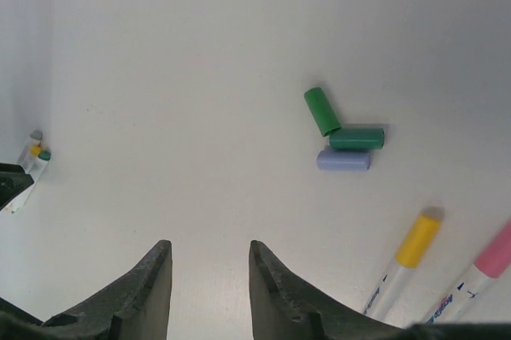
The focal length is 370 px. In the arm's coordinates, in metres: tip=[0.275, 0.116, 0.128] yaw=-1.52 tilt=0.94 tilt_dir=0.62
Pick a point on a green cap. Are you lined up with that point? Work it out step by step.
Green cap: at (321, 110)
Going straight down, the gripper lands at: (318, 210)
Offset right in the picture ≈ 0.002 m
Offset up in the picture ≈ 0.063 m
Picture right, in the arm's axes = (cos(yaw), sin(yaw)) = (cos(-1.52), sin(-1.52)) = (0.051, -0.999)
Picture up, in the arm's axes = (-sin(yaw), cos(yaw)) = (0.999, 0.051)
Move = offset right · picture right + offset up · picture up = 0.002 · (0.051, -0.999) + 0.063 · (0.999, 0.051) = (0.063, 0.001) m
Target = tip + move = (0.275, 0.116) + (0.063, 0.001) = (0.338, 0.117) m
Length of the move = √(0.063² + 0.001²) = 0.063 m
Lined up (within 0.02 m)? 0.063 ≥ 0.02, so no
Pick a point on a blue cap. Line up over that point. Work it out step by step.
Blue cap: at (333, 160)
Going straight down, the gripper lands at: (318, 210)
Offset right in the picture ≈ 0.012 m
Offset up in the picture ≈ 0.032 m
Picture right, in the arm's axes = (cos(yaw), sin(yaw)) = (cos(-1.52), sin(-1.52)) = (0.051, -0.999)
Picture up, in the arm's axes = (-sin(yaw), cos(yaw)) = (0.999, 0.051)
Move = offset right · picture right + offset up · picture up = 0.012 · (0.051, -0.999) + 0.032 · (0.999, 0.051) = (0.033, -0.010) m
Target = tip + move = (0.275, 0.116) + (0.033, -0.010) = (0.308, 0.106) m
Length of the move = √(0.033² + (-0.010)²) = 0.034 m
Lined up already (within 0.02 m)? 0.034 ≥ 0.02, so no
